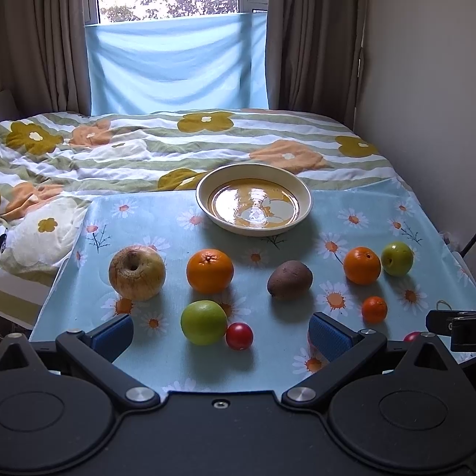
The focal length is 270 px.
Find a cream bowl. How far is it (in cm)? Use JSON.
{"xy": [222, 175], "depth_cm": 51.1}
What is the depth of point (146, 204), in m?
0.493
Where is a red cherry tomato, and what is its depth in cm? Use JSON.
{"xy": [238, 336], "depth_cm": 29.2}
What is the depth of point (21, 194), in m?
0.828
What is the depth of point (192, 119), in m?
1.191
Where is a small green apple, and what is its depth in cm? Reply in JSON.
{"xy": [397, 260], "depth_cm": 34.2}
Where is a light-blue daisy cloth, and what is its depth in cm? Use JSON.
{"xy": [374, 215], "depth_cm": 46.8}
